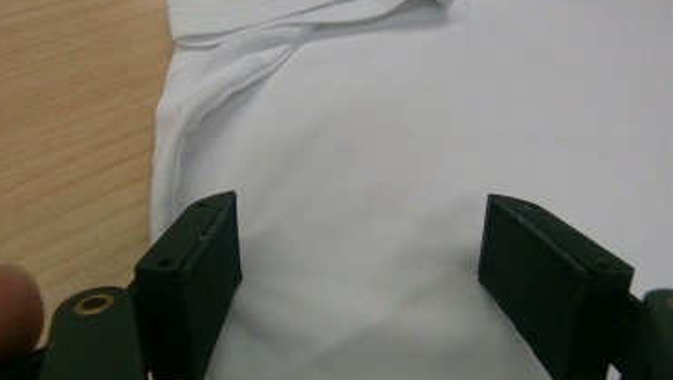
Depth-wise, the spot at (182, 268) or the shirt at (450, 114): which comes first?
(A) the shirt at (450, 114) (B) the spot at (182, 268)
B
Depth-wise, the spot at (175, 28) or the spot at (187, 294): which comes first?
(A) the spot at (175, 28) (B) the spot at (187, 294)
B
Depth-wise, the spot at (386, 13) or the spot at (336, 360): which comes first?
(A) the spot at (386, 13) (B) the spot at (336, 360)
B
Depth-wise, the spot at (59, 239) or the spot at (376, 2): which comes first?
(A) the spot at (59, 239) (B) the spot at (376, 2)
A
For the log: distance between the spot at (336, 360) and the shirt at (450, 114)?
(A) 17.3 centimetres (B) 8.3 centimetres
B
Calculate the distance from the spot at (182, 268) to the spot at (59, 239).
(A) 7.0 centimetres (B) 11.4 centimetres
A
